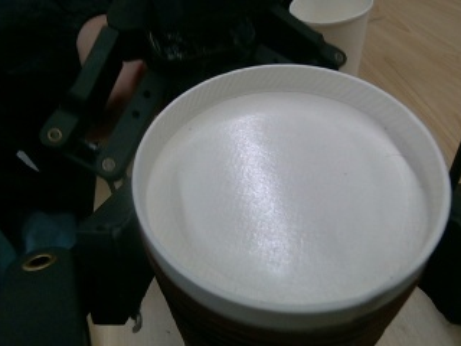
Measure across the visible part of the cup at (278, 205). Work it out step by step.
Physical size ≈ 7.1 cm
Edges: (136, 205), (448, 205)
Size in pixels = 448 − 136 = 312 px
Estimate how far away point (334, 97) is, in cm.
10.5
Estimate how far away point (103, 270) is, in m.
0.069
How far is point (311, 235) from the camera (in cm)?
7.5
